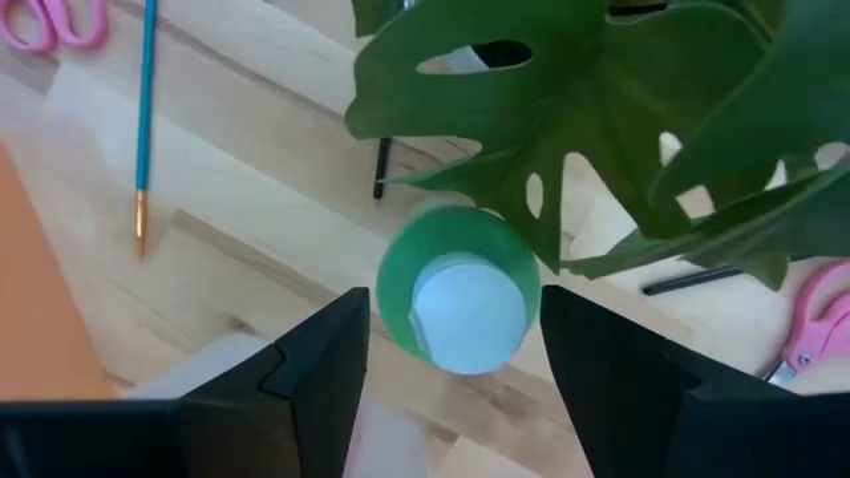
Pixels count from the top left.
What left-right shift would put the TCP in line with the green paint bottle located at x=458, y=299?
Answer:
left: 0.002m
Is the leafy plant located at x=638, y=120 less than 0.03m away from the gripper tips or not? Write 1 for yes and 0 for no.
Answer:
0
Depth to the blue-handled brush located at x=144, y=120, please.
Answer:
0.256m
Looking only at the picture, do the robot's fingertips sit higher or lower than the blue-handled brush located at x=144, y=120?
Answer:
lower
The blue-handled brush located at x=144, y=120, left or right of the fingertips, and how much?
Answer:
left: 0.178m
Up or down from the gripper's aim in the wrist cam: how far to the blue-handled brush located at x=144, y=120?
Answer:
up: 0.030m
